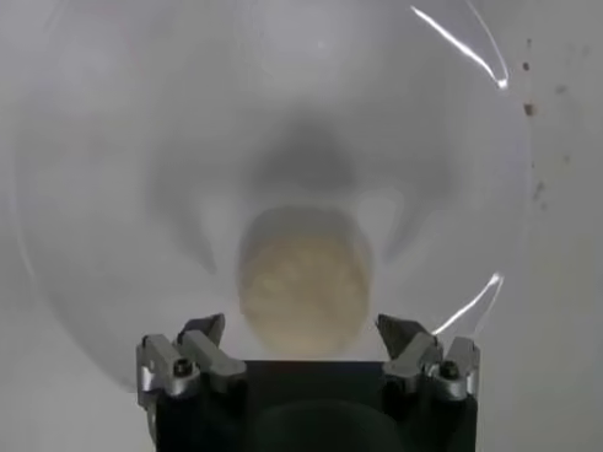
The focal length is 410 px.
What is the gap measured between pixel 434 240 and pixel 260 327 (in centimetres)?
12.8

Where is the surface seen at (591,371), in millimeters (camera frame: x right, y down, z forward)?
(215, 108, 310)

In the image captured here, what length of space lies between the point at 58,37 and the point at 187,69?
0.071 meters

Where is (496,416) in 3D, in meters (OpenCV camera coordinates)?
(0.142, 0.139, 0.299)

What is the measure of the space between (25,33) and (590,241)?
1.316 feet

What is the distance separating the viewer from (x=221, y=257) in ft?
0.836

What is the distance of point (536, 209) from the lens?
0.292 meters

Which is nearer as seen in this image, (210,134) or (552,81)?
(210,134)

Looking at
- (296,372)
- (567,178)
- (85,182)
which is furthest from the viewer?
(567,178)

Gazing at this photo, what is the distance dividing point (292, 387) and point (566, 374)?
259mm

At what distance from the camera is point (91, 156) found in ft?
0.768

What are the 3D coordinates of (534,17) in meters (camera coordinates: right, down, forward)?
(0.160, -0.143, 0.287)

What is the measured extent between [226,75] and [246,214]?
3.39 inches

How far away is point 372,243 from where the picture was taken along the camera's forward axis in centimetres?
27.0

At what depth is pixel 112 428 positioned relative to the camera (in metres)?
0.251

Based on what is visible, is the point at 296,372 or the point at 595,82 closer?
the point at 296,372

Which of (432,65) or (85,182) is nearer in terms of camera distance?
(85,182)

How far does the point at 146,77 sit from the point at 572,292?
0.326 m

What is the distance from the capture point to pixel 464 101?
27.2 centimetres

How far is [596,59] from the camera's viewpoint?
0.969ft

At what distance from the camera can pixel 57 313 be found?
0.794ft

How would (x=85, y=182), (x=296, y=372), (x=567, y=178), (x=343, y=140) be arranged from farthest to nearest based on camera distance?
(x=567, y=178)
(x=343, y=140)
(x=85, y=182)
(x=296, y=372)

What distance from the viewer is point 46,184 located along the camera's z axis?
22.9 cm
